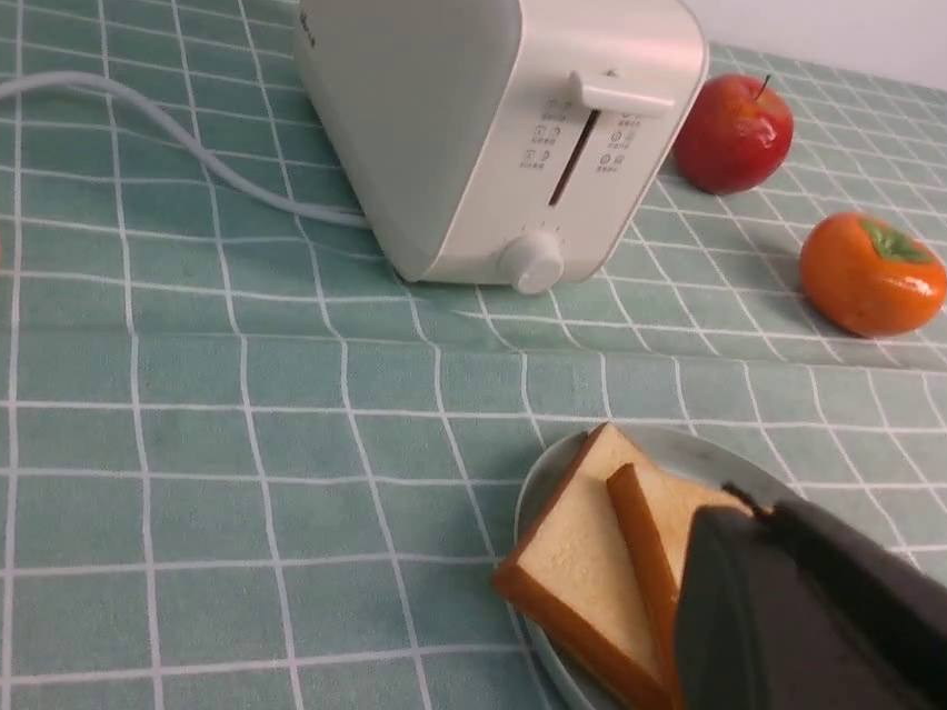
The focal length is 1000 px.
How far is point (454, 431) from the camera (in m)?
0.468
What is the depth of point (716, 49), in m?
0.941
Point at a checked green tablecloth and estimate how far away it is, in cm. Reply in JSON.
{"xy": [202, 489], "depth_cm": 39.5}
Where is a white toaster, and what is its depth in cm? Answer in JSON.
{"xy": [469, 99], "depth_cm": 44.1}
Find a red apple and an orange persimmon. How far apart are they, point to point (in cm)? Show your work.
Red apple: pixel (735, 136), depth ≈ 66.9 cm
Orange persimmon: pixel (869, 275), depth ≈ 60.0 cm
Difference across the image ≈ 11.0 cm
Depth difference = 66.9 - 60.0 = 6.9 cm
Distance = sqrt(difference across the image^2 + depth difference^2) = sqrt(11.0^2 + 6.9^2) = 13.0 cm
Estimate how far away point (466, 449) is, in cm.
46.3
